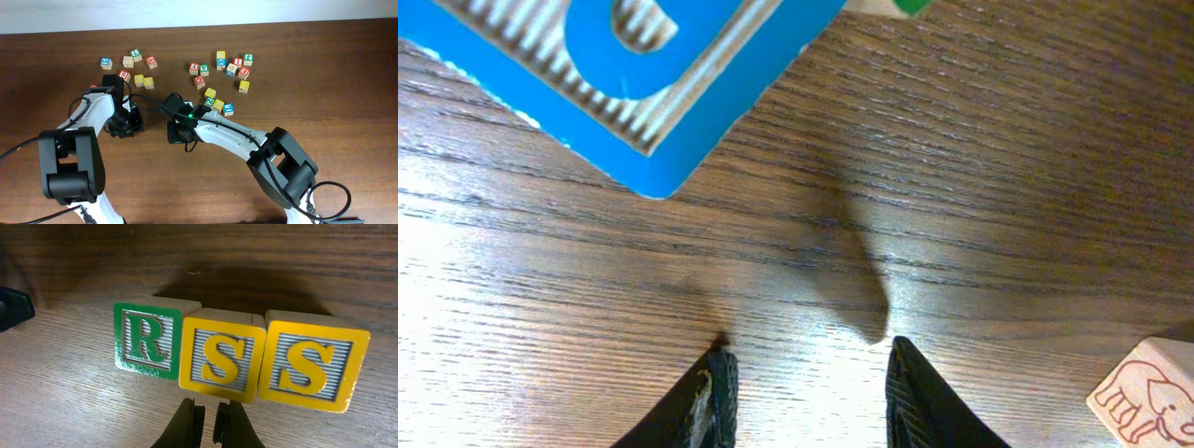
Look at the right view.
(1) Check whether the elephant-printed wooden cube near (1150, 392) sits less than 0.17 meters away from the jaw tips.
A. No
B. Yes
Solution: B
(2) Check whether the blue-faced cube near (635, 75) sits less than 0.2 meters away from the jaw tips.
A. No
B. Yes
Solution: B
